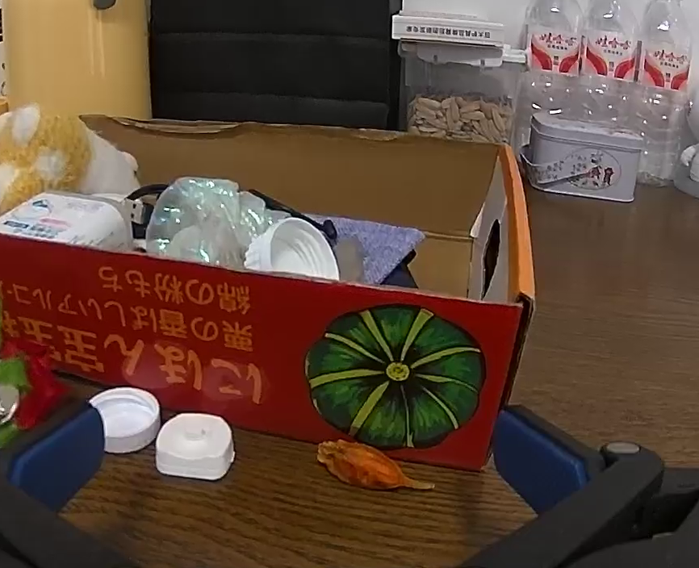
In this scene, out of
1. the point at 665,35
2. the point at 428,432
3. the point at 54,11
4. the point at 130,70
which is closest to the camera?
the point at 428,432

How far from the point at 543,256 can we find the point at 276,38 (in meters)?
0.336

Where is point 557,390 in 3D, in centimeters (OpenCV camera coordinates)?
(9.5, 4.8, 26.0)

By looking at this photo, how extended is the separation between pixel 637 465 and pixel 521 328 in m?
0.101

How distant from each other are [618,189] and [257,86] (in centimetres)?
36.6

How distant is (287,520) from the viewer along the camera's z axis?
18.5 centimetres

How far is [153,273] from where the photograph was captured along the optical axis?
19.7cm

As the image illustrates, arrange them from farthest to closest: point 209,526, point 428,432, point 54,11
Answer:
1. point 54,11
2. point 428,432
3. point 209,526

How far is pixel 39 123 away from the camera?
30.4 cm

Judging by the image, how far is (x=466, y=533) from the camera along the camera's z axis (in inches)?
7.25

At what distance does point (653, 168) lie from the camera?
1.913 feet

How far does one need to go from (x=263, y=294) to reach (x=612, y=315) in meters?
0.225

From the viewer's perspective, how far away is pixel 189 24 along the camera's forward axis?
1.839ft

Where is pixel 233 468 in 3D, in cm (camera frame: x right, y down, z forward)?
(-4.1, 6.6, 20.6)

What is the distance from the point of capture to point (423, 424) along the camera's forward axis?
202mm

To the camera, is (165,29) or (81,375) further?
(165,29)

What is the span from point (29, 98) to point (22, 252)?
331 millimetres

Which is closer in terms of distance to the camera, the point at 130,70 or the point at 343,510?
the point at 343,510

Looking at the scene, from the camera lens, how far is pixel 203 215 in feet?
0.792

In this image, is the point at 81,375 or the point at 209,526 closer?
the point at 209,526

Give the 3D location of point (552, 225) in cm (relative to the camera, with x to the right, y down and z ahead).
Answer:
(16.1, -4.5, 45.6)

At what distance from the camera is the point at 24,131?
302 mm

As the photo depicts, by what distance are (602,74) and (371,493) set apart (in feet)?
1.721
